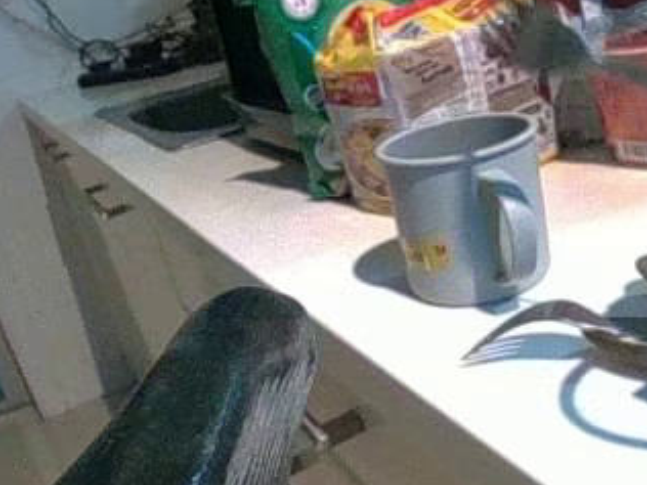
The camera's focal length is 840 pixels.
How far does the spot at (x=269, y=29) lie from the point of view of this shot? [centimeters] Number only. 60.7
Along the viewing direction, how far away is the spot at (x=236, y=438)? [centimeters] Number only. 7.2
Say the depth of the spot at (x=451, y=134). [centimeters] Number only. 44.9
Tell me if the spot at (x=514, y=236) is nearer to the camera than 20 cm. No
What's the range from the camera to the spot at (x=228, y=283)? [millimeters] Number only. 614
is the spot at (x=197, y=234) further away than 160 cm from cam No
